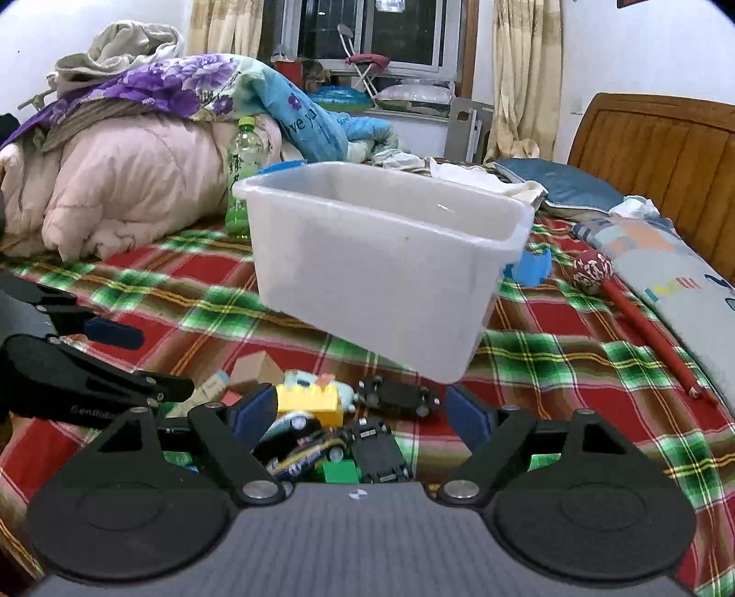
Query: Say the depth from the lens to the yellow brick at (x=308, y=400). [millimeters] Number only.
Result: 220
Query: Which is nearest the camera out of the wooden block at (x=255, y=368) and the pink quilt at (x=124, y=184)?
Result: wooden block
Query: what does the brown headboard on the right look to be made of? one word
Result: Wood
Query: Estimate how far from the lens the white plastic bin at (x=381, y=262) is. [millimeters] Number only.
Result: 257
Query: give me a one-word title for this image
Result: Playtime
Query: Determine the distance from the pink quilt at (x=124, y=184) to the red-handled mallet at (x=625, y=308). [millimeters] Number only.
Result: 787
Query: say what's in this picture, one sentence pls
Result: A gripper is over a plaid-covered bed with a small pile of toy cars and blocks in front of a white bin, with bedding, a green bottle and a window behind.
